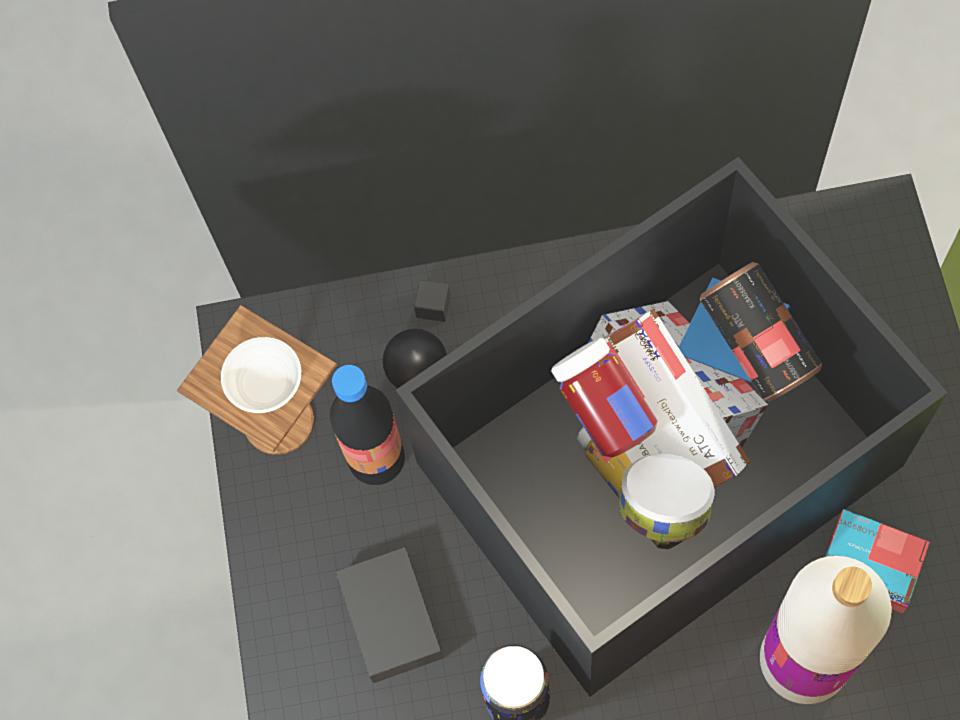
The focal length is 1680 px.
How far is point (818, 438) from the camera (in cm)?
173.2
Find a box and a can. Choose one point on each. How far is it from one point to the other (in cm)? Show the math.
Box: pixel (389, 615), depth ≈ 165.3 cm
Can: pixel (761, 332), depth ≈ 158.6 cm
Gap across the image ≈ 45.0 cm
Depth gap = 165.3 − 158.6 = 6.7 cm
Distance = √(gap across the image² + depth gap²) = √(45.0² + 6.7²) = 45.5 cm
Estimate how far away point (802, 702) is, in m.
1.633
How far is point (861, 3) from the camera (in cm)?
190.6
